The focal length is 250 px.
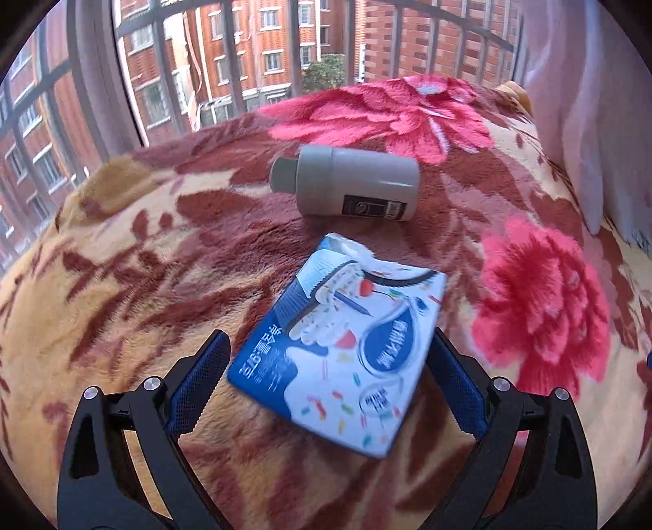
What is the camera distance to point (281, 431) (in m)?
0.096

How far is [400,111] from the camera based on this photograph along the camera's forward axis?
0.962ft

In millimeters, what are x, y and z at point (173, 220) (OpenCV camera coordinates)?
(-125, -36, 174)

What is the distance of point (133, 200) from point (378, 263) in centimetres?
24.8

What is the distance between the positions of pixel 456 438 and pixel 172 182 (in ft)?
0.990

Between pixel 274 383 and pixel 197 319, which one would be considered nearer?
pixel 274 383

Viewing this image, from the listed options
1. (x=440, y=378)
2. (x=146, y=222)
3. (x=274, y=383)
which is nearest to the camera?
(x=274, y=383)

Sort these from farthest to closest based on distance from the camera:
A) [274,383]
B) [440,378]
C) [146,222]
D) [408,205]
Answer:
1. [146,222]
2. [408,205]
3. [440,378]
4. [274,383]

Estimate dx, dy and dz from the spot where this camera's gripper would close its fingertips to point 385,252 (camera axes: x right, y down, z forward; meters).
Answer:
(0.038, -0.043, 0.031)

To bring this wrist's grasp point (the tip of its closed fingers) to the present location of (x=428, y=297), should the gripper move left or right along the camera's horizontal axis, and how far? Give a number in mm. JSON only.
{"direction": "right", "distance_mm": 36}

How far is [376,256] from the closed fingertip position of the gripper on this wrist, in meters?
0.059

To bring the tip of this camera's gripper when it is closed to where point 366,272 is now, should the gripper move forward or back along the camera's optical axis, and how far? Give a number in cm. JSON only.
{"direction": "back", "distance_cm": 3.7}

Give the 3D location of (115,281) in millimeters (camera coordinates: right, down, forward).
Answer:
(-163, 12, 140)

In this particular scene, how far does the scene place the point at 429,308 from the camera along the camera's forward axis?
0.265 feet

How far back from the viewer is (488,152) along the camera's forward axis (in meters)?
0.250

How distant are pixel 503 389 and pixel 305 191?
145mm

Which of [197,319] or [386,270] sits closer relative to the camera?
[386,270]

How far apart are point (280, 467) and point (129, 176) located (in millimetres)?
293

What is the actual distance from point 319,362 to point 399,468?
0.077 meters

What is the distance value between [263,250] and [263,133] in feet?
0.581

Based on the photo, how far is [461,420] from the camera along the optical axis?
0.068m

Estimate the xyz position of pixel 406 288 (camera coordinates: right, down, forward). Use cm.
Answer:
(2.8, 0.8, 8.7)

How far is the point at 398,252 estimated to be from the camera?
16.1 centimetres

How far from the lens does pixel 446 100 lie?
324mm

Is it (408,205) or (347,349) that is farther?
(408,205)

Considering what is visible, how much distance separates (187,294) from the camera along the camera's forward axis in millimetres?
139

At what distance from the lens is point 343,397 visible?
63mm
